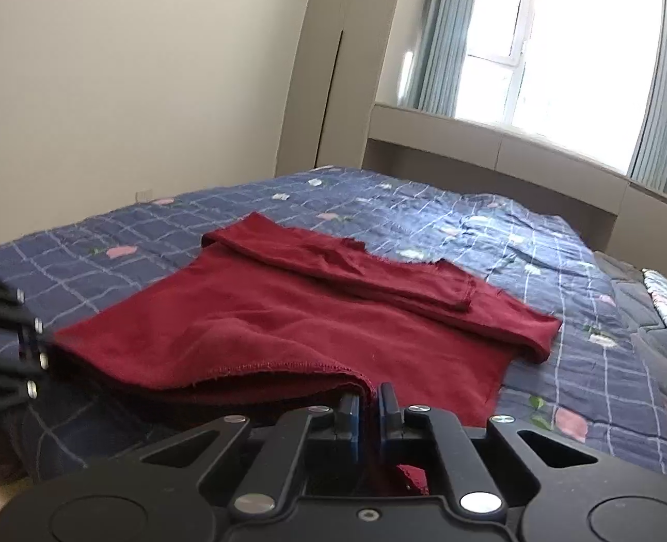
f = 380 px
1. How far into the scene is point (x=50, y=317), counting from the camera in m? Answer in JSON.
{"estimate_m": 0.33}
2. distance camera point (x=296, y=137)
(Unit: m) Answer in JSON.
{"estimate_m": 2.20}
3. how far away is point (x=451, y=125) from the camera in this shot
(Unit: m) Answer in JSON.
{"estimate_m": 1.81}
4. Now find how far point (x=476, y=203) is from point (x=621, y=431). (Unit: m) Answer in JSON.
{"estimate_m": 1.13}
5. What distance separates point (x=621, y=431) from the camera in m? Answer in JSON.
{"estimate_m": 0.29}
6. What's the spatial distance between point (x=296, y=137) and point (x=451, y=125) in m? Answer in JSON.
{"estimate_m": 0.91}
